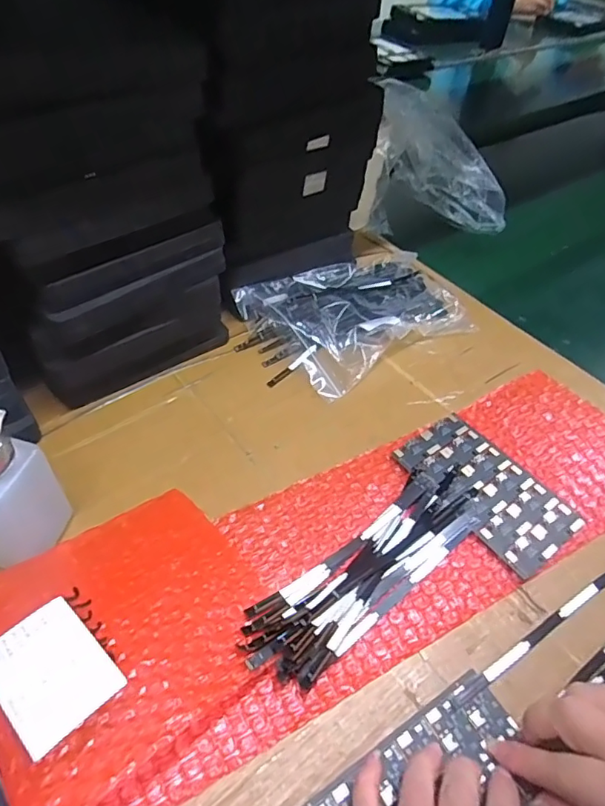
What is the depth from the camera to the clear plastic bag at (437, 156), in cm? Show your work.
Edges: (384, 79), (384, 235)
Actual size parallel to the image plane ~ 18.4 cm
Size in the image = 235 - 79 = 156 px
Focal length ~ 530 px
Distance = focal length * actual size / size in the image = 530 * 18.4 / 156 = 62.5 cm
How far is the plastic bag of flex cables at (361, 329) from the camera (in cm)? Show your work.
Edges: (239, 350), (456, 297)
Actual size parallel to the image plane ~ 22.5 cm
Size in the image = sqrt((456 - 239)**2 + (350 - 297)**2) = 223 px
Distance = focal length * actual size / size in the image = 530 * 22.5 / 223 = 53.5 cm
